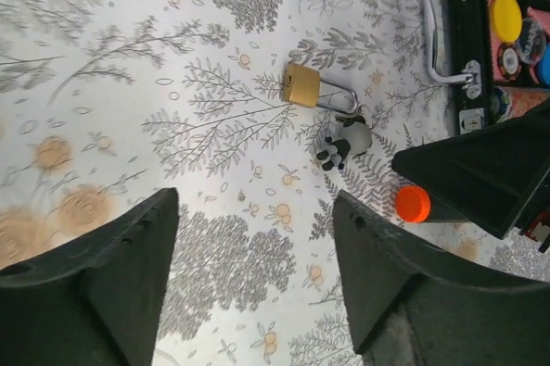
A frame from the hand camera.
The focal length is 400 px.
(1) How far forward along the approach axis does the orange cap located at (413,203) sit relative to the gripper's fingertips?
Solution: 10.3 cm.
(2) In this image, is the panda figurine located at (347,141) less than 40 cm from the tips of the fingers?
Solution: Yes.
(3) Figure out whether the brass padlock located at (300,85) lies left or right of the hand.
Solution: Right.
(4) How far ahead along the tool axis is the brass padlock located at (300,85) from the TCP?
Solution: 15.1 cm.
(5) Give me the side offset to the orange cap located at (413,203), measured from the fingertips.
Solution: Right by 13.6 cm.
